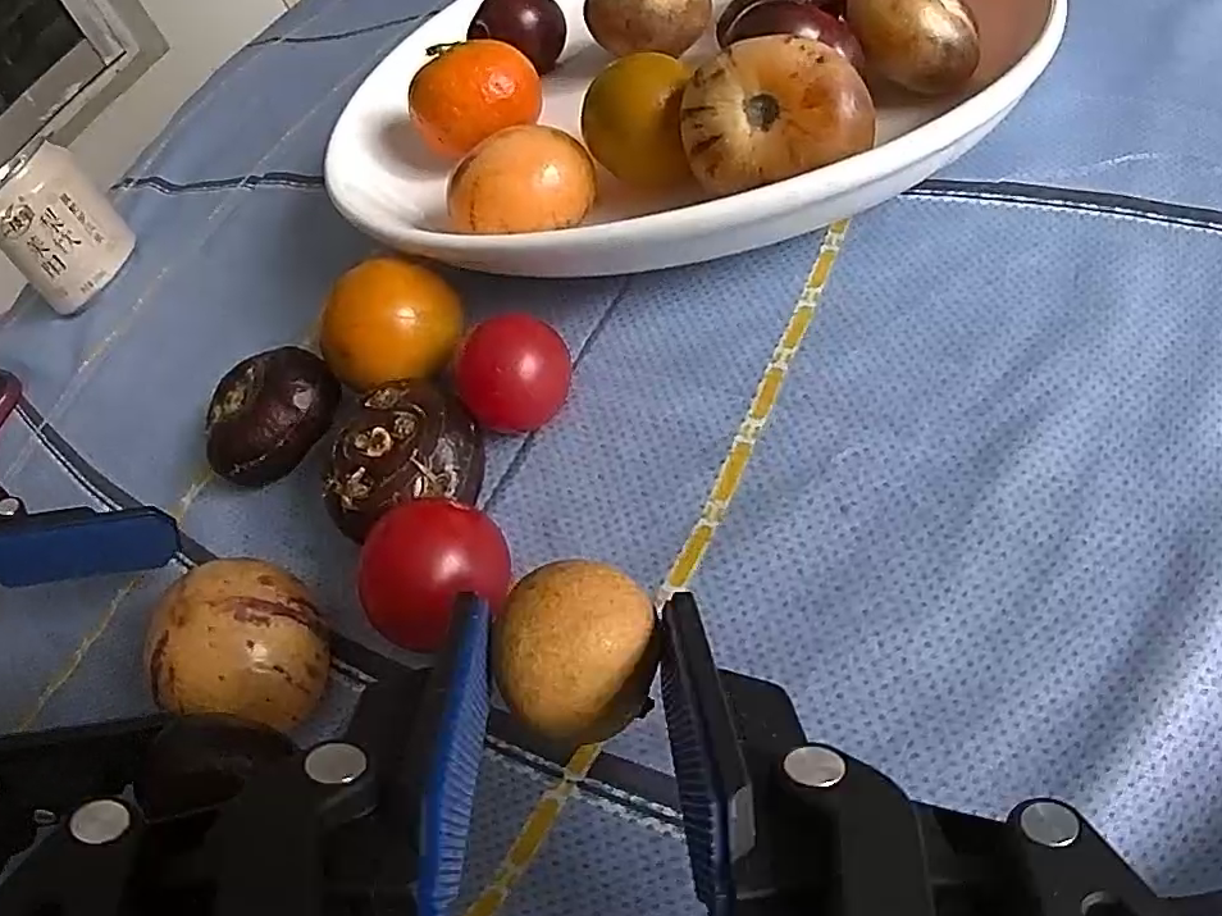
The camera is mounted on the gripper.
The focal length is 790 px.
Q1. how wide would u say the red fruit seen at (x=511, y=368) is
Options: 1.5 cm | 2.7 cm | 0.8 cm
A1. 2.7 cm

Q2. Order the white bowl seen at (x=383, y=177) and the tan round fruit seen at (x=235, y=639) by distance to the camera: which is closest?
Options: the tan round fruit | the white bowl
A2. the tan round fruit

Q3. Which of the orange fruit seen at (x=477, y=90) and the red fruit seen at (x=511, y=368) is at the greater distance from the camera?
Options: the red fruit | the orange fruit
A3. the orange fruit

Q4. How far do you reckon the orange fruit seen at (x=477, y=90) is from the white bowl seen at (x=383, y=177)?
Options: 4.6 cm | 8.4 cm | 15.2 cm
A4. 4.6 cm

